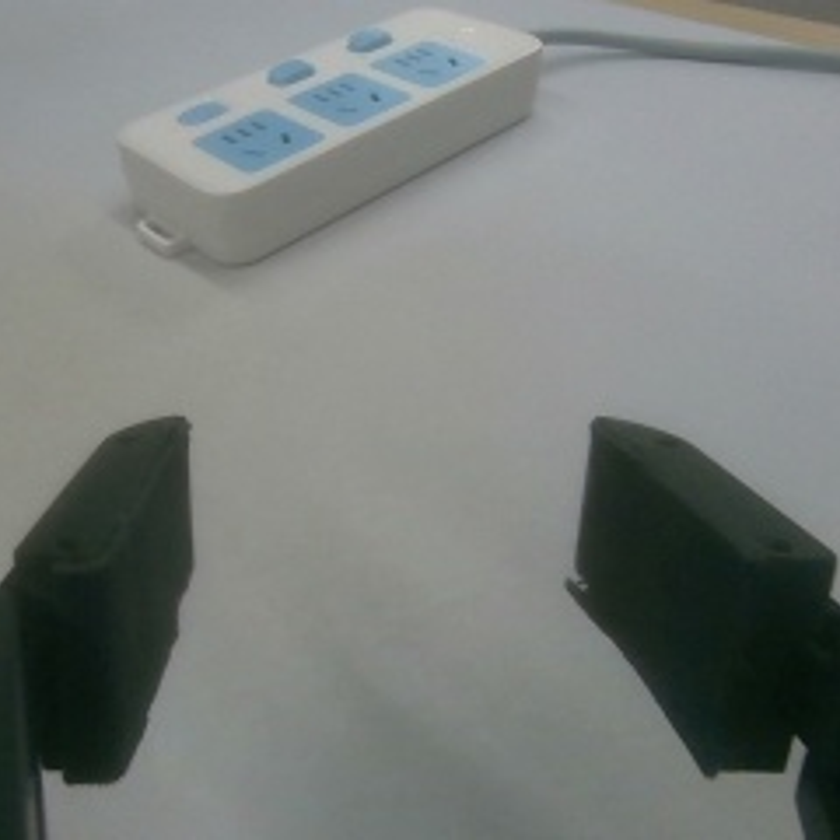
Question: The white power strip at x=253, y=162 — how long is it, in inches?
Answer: 6.7

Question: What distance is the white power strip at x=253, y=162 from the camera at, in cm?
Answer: 24.9

